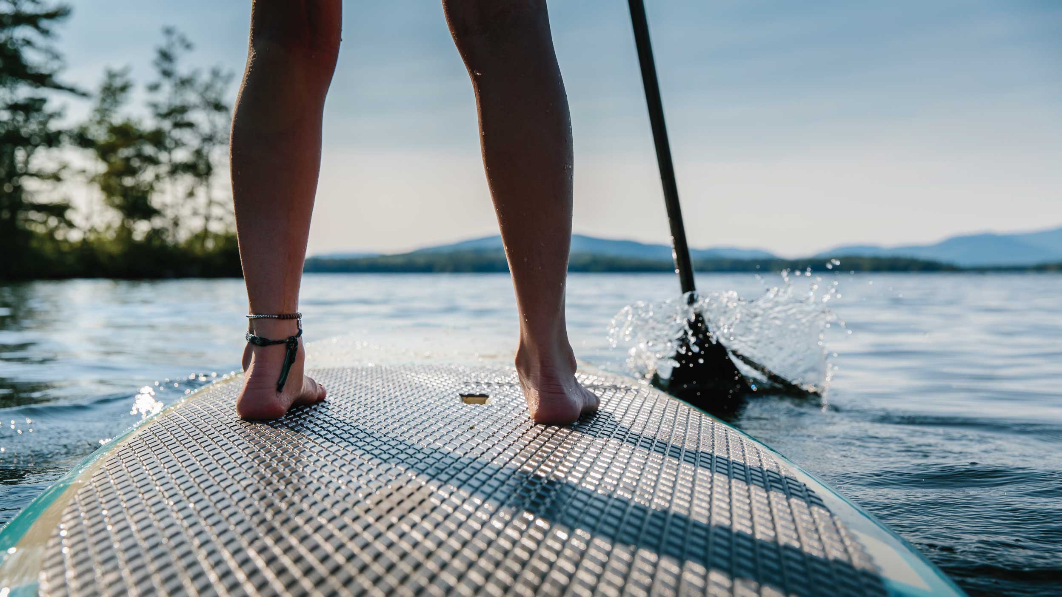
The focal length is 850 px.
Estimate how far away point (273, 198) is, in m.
0.812
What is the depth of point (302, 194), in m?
0.830
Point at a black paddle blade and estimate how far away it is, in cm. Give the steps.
Position in the image: (705, 371)
Opposite edges: (689, 322), (722, 409)
Span in pixels = sqrt((722 - 689)^2 + (409 - 322)^2) = 93 px
Actual span ≈ 16.0 cm
Depth = focal length * actual span / span in pixels = 850 * 16.0 / 93 = 146.2 cm
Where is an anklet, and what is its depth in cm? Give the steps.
Position in the image: (286, 341)
Opposite edges: (269, 314), (283, 390)
Span in pixels = sqrt((283 - 269)^2 + (390 - 314)^2) = 77 px
Actual span ≈ 7.5 cm
Depth = focal length * actual span / span in pixels = 850 * 7.5 / 77 = 82.8 cm
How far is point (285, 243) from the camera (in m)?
0.816
